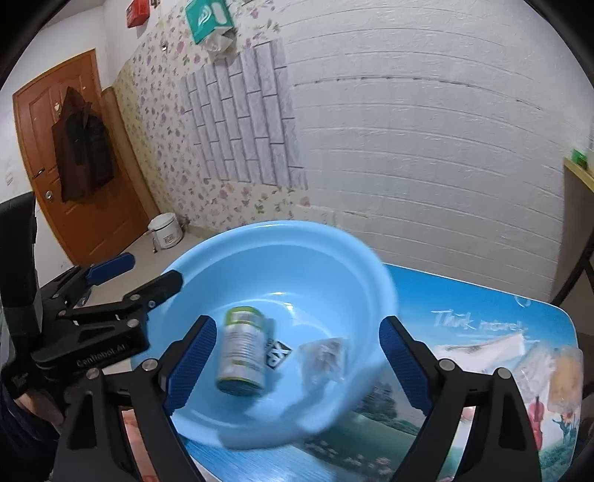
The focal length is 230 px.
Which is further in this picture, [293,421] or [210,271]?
[210,271]

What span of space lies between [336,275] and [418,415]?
18.9 cm

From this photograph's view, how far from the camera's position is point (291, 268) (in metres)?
0.297

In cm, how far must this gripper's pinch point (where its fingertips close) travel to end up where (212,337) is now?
5.2

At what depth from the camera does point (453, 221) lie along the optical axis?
2.011 ft

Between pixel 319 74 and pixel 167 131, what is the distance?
997mm

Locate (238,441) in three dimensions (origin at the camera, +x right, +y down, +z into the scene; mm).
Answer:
(-38, 120, 105)

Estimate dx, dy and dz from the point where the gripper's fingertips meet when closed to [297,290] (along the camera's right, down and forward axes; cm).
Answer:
(-0.2, 1.1, 17.1)

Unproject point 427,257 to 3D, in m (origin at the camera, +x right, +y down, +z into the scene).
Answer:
(0.484, 0.011, 0.753)

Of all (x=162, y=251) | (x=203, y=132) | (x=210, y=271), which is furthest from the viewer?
(x=162, y=251)

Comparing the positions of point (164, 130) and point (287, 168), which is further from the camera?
point (164, 130)

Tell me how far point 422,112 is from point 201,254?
2.096ft

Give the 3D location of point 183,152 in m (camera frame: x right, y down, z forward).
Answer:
(-0.666, -0.592, 1.096)

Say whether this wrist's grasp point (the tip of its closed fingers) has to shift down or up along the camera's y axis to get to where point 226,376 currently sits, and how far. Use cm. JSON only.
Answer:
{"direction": "down", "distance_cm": 7.9}

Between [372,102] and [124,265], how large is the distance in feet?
2.253

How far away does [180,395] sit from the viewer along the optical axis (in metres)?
0.065

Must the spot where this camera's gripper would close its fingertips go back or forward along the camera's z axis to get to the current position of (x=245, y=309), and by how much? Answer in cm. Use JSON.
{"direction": "forward", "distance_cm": 11.9}

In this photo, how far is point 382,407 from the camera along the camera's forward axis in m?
0.180

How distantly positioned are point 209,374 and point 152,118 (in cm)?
153.5

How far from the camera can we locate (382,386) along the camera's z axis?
19.9 centimetres

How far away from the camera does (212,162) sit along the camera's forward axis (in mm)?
1028

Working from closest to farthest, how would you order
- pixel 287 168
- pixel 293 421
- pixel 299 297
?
pixel 293 421
pixel 299 297
pixel 287 168

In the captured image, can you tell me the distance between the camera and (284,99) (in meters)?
0.646

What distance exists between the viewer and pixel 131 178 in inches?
60.69

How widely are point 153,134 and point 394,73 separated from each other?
57.30 inches

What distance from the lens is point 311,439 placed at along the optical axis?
0.166m

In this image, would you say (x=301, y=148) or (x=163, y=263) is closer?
(x=301, y=148)
